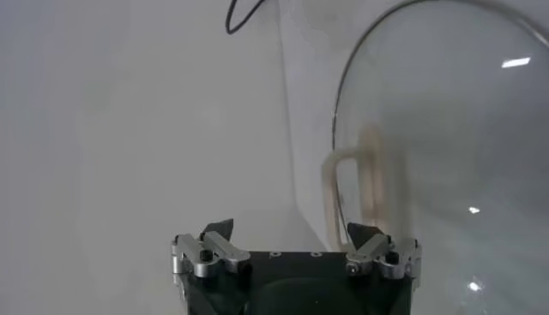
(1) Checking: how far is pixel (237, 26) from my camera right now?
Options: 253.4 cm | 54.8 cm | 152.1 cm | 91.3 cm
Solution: 54.8 cm
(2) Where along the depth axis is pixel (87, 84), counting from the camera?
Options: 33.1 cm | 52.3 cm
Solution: 52.3 cm
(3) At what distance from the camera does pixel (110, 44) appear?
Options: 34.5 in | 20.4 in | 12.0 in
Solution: 20.4 in
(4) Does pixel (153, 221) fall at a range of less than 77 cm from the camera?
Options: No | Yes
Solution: Yes
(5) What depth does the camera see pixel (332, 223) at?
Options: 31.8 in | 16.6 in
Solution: 16.6 in
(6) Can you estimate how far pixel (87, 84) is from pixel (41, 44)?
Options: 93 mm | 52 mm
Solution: 93 mm
